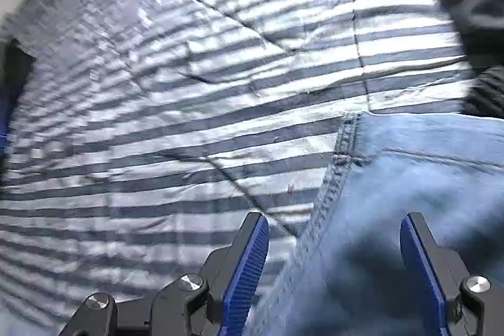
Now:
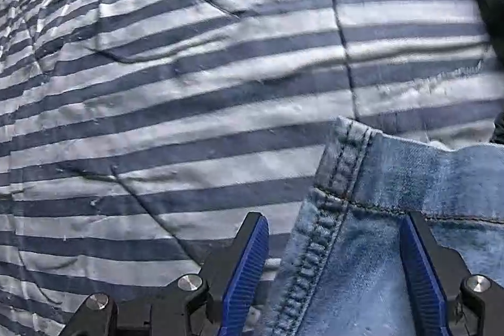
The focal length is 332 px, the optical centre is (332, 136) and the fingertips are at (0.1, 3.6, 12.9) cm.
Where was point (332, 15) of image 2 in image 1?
[355, 49]
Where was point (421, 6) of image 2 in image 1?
[415, 38]
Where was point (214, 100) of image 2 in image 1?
[278, 106]
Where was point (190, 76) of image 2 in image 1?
[261, 91]
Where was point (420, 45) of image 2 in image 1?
[413, 64]
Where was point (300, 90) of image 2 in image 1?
[334, 97]
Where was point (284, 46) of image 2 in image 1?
[323, 71]
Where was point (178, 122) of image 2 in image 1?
[253, 121]
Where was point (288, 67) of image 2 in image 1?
[326, 83]
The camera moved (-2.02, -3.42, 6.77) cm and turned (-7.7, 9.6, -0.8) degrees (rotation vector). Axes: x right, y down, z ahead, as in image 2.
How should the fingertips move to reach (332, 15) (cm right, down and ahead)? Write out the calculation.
Same point in image 1: (355, 49)
Lens distortion: small
Corrected for the turn = (355, 49) rotated by (7.7, -9.6, 0.8) degrees = (301, -1)
Parallax in x = 301 - 332 = -31 px
Pixels from centre = 301 - 332 = -31 px
Depth = (focal length * move right - pixels from centre * move ahead) / parallax = (332 * (-2.02) - (-31) * 6.77) / (-31) = (-670.64 - (-209.87)) / (-31) = -460.77 / (-31) = 14.9 cm
Right of the camera ~ 0.0 cm
Down from the camera ~ -5.7 cm
Offset = (right, down, depth) - fingertips = (0.0, -5.7, 14.9) - (0.1, 3.6, 12.9) = (-0.1, -9.3, 2.0) cm
Would closing now pinch that exact spot? no
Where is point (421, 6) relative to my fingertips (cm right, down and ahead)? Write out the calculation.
Same point in image 1: (415, 38)
Lens distortion: large, but it mostly cancels out here
Corrected for the turn = (415, 38) rotated by (7.7, -9.6, 0.8) degrees = (362, -8)
Parallax in x = 362 - 421 = -59 px
Pixels from centre = 362 - 332 = 30 px
Depth = (focal length * move right - pixels from centre * move ahead) / parallax = (332 * (-2.02) - 30 * 6.77) / (-59) = (-670.64 - 203.1) / (-59) = -873.74 / (-59) = 14.8 cm
Right of the camera ~ 4.3 cm
Down from the camera ~ -6.4 cm
Offset = (right, down, depth) - fingertips = (4.3, -6.4, 14.8) - (0.1, 3.6, 12.9) = (4.2, -10.0, 1.9) cm
Would closing now pinch that exact spot? no
